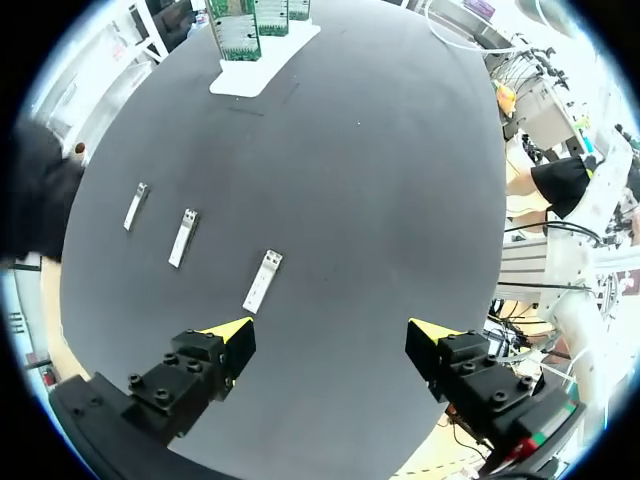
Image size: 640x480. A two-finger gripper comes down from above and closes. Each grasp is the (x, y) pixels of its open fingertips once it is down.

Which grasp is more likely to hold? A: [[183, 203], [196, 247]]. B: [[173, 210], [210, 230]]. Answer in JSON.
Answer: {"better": "B", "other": "slips"}

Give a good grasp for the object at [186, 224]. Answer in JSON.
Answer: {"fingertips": [[166, 221], [212, 237]]}

